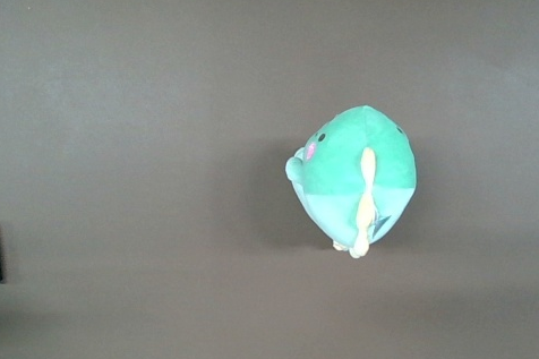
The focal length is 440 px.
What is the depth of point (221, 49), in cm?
52.1
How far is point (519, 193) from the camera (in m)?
0.540
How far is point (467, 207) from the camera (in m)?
0.544
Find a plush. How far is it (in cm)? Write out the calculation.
Position in the image: (352, 174)
Edges: (313, 220), (402, 131)
Apparent size = √((402 - 313)² + (220 - 131)²) = 126 px
Physical size ≈ 11.1 cm
Distance = focal length × physical size / apparent size = 440 × 11.1 / 126 = 38.8 cm
